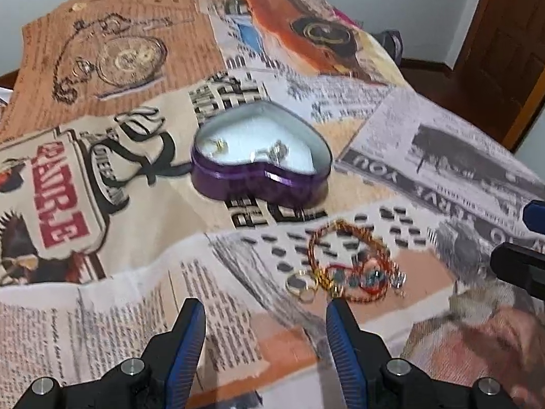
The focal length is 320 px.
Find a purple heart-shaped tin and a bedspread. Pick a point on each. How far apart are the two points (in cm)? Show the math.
Purple heart-shaped tin: pixel (260, 160), depth ≈ 20.5 cm
Bedspread: pixel (70, 255), depth ≈ 19.4 cm
Offset across the image ≈ 15.0 cm
Depth offset = 20.5 − 19.4 = 1.1 cm
Total distance = √(offset across the image² + depth offset²) = √(15.0² + 1.1²) = 15.0 cm
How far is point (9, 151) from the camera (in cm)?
31.9
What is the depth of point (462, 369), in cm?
13.5
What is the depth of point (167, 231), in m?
0.204
